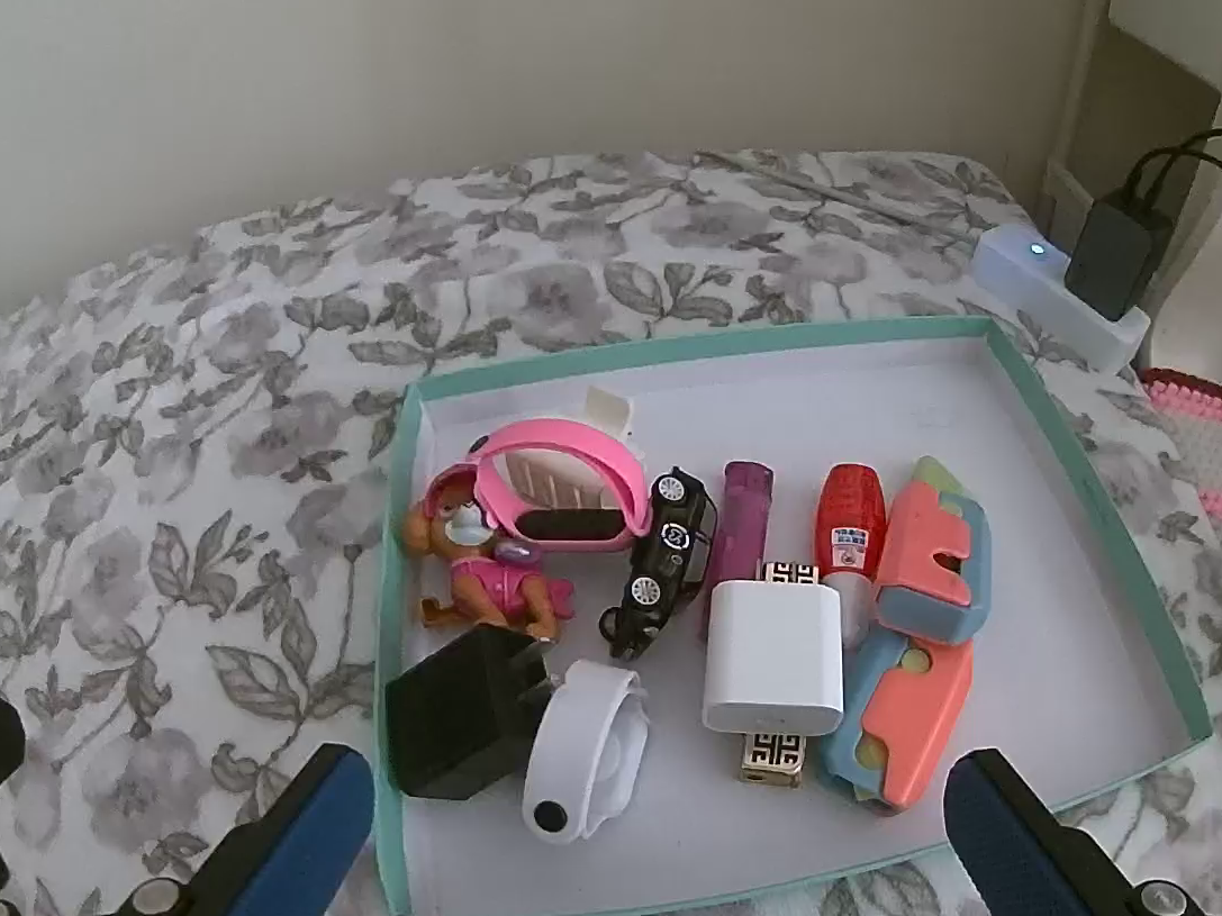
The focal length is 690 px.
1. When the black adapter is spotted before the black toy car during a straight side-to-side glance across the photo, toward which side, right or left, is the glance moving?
left
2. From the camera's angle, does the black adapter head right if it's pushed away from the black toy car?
yes
